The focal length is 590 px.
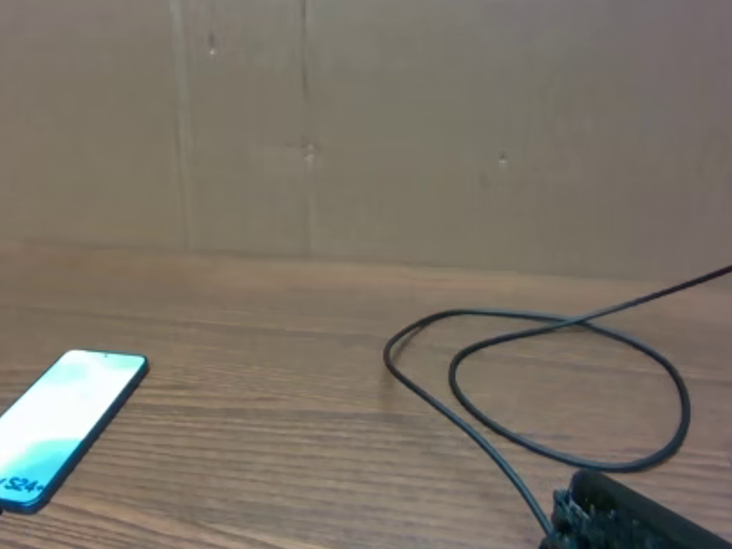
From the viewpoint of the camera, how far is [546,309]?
0.551 m

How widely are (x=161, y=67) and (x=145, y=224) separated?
18.2cm

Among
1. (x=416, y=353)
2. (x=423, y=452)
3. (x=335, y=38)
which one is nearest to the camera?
(x=423, y=452)

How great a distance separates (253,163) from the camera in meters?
0.624

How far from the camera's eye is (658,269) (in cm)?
60.5

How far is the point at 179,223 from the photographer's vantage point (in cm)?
66.4

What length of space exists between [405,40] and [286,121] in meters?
0.140

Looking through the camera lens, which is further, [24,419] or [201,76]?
[201,76]

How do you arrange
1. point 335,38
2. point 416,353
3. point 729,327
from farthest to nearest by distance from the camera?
1. point 335,38
2. point 729,327
3. point 416,353

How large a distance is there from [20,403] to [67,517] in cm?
12.2

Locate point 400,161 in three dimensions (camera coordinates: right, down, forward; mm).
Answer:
(32, -113, 601)

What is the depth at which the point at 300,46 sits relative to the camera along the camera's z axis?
571 mm

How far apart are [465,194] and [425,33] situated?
0.514 feet

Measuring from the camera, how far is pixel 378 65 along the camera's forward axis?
0.569 metres

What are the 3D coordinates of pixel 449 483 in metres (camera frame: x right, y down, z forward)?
(0.047, 0.122, 0.350)

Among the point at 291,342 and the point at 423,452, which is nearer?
the point at 423,452

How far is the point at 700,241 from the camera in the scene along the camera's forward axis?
590 millimetres

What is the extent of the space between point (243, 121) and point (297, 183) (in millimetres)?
86

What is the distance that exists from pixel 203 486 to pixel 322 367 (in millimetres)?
145

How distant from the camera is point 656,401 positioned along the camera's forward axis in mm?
428

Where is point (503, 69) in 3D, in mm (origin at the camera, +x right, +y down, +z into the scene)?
(122, -186, 556)

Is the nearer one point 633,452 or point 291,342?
point 633,452

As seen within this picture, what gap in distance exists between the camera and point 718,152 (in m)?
0.558
